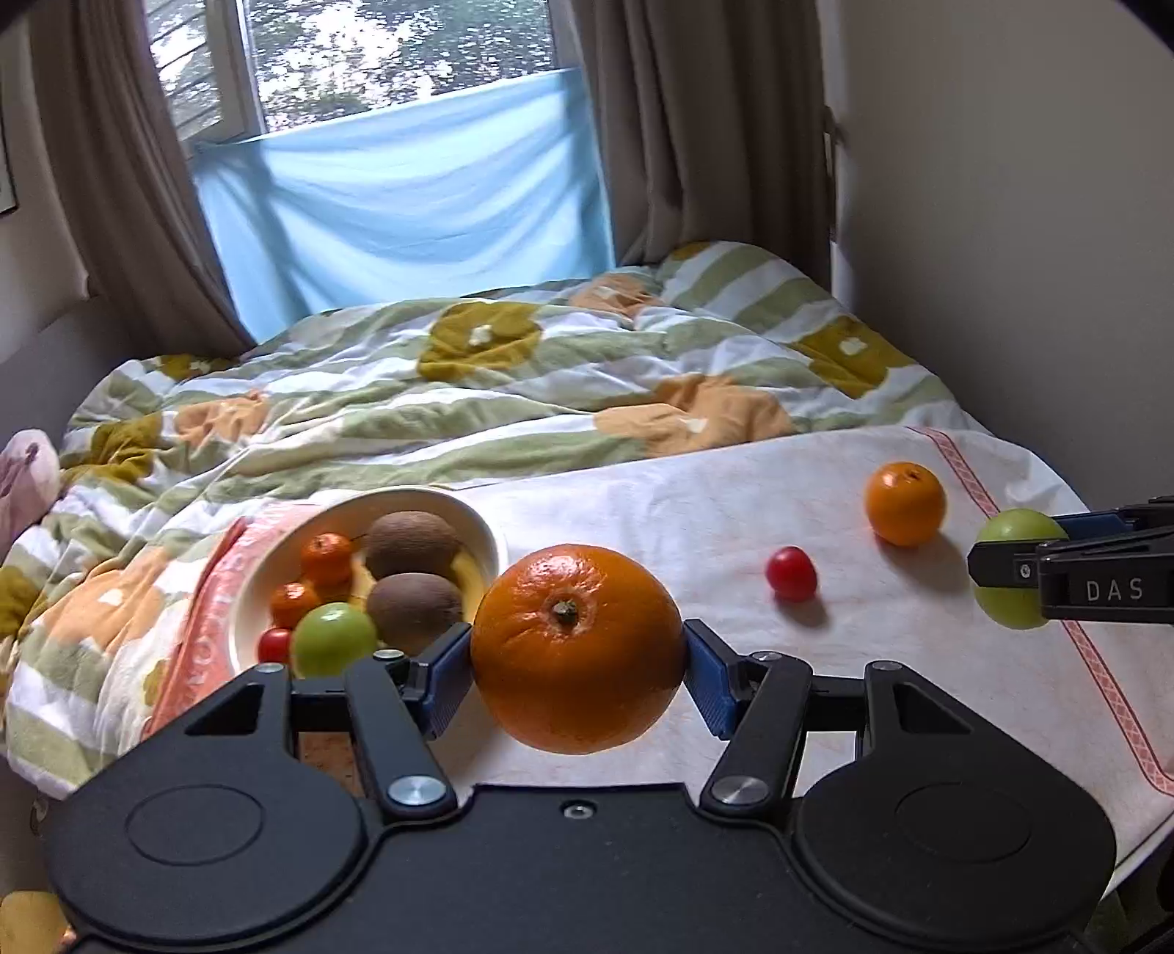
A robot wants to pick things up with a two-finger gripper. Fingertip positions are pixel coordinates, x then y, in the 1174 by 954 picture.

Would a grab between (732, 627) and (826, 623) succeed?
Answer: No

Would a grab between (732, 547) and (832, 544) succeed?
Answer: No

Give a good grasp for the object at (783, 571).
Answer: [[747, 574], [831, 594]]

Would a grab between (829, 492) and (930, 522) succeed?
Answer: No

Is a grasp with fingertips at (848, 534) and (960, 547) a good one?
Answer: No

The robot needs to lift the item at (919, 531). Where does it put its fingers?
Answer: [[858, 487], [946, 538]]

